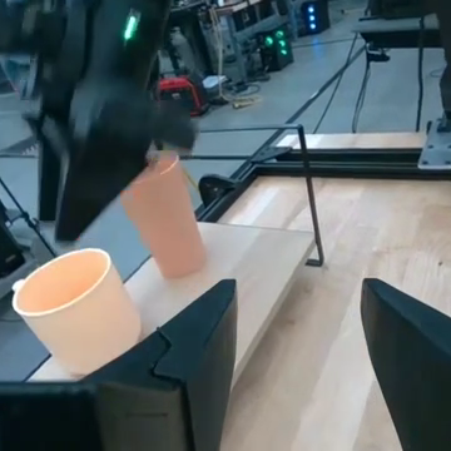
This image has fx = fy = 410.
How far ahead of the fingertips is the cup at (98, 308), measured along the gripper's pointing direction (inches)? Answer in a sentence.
Only counting the approach direction, the cup at (98, 308) is forward of the fingertip plane by 7.6in.
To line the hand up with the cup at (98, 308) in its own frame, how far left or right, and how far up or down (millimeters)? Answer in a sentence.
In the gripper frame, pointing the fingers straight at the cup at (98, 308) calls for a shift of 147mm to the left and 119mm down.
